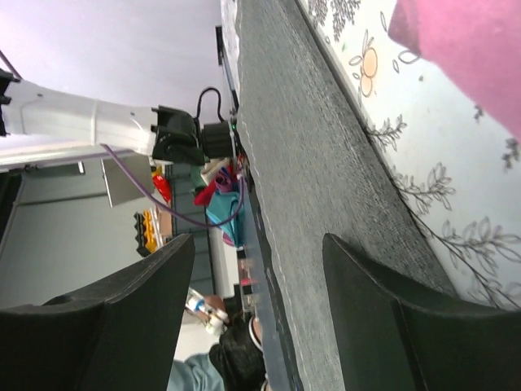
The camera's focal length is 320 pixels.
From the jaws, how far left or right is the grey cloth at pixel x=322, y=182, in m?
0.03 m to the right, roughly.
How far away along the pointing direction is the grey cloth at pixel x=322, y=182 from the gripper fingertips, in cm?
Looks like 4 cm.
